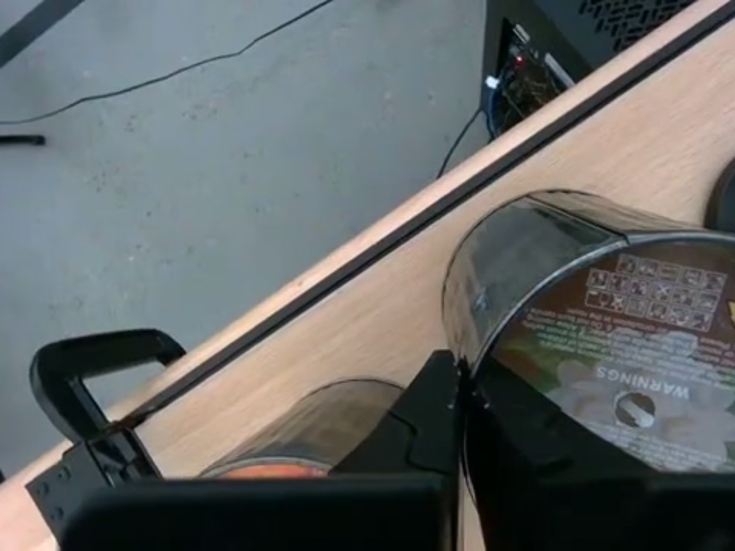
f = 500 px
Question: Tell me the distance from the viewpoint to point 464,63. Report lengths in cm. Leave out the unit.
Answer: 112.0

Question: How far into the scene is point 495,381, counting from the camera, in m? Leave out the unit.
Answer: 0.085

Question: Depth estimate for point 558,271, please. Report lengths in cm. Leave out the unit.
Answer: 8.8

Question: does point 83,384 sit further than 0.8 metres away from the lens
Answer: no

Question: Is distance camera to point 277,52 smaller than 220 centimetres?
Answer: yes

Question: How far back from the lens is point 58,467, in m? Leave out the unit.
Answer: 0.350

